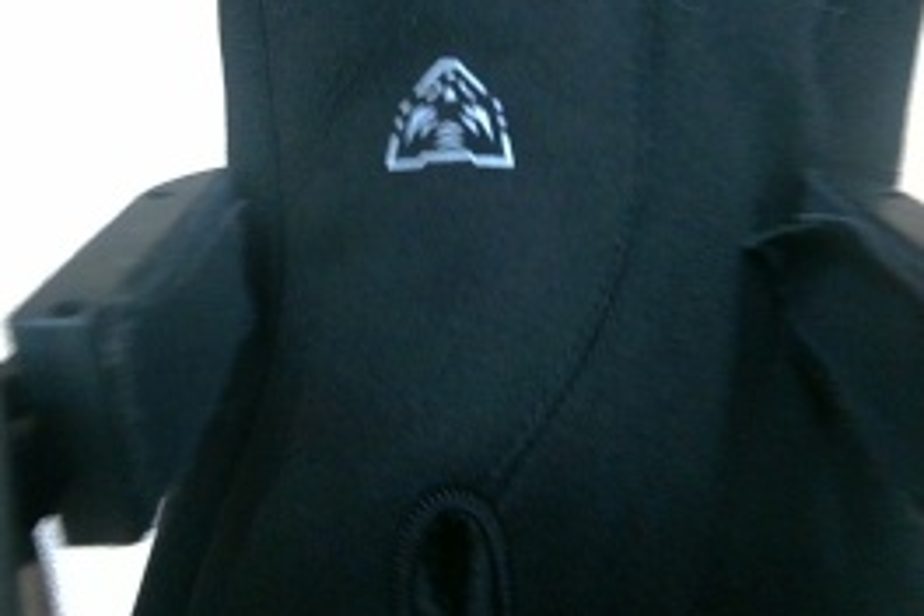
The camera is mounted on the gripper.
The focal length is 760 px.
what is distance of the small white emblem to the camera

approximately 10.3 cm

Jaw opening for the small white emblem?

approximately 1.4 cm

